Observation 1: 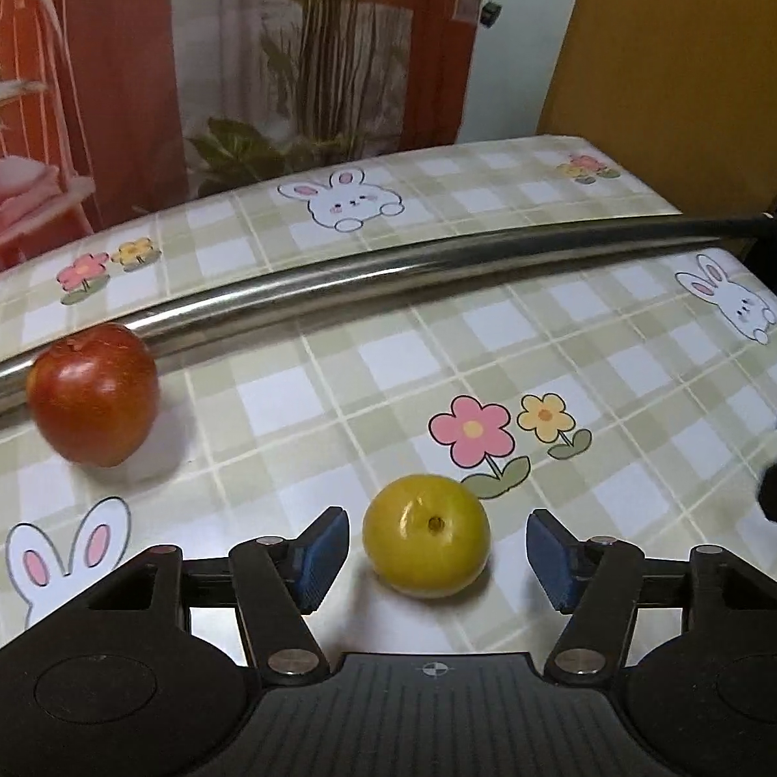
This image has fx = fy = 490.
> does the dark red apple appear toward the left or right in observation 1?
left
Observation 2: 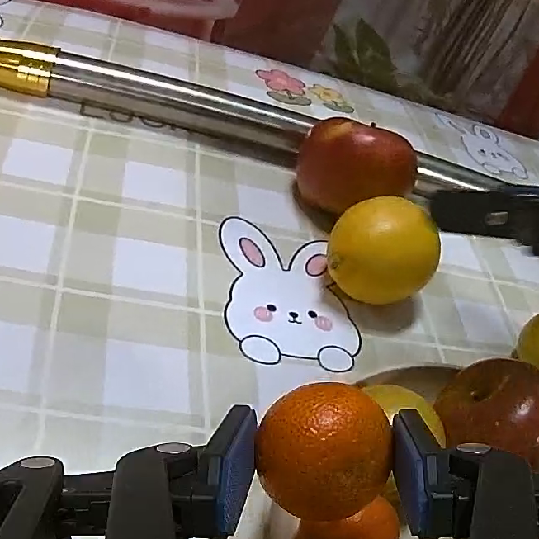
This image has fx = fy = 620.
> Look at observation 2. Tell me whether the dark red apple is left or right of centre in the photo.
right
